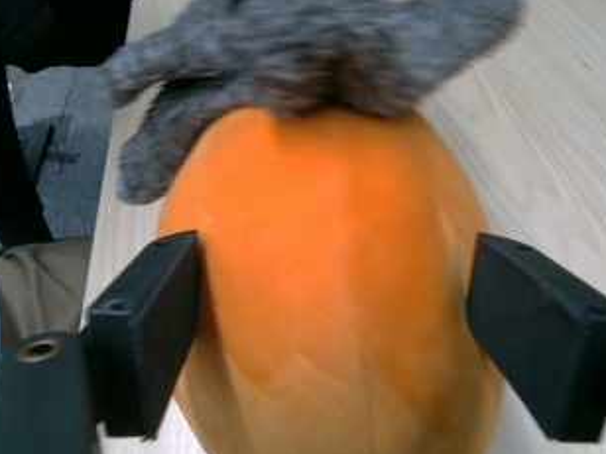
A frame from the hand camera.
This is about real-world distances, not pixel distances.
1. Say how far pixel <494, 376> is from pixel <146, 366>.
around 77 mm
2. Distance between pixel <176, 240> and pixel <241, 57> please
around 58 mm
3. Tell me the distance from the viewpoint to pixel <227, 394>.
around 85 mm
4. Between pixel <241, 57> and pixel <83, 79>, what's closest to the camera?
pixel <241, 57>
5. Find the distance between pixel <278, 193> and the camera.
around 105 mm
